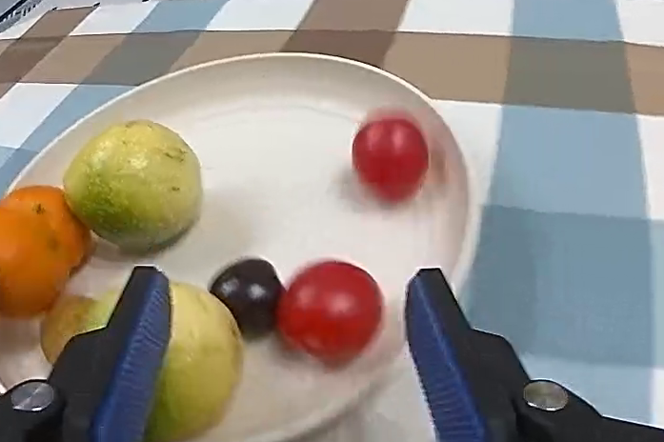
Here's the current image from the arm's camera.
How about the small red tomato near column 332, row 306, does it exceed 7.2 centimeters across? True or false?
false

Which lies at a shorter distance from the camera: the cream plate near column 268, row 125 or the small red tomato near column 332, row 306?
The small red tomato.

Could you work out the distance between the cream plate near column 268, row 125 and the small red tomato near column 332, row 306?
About 127 millimeters, straight-line.

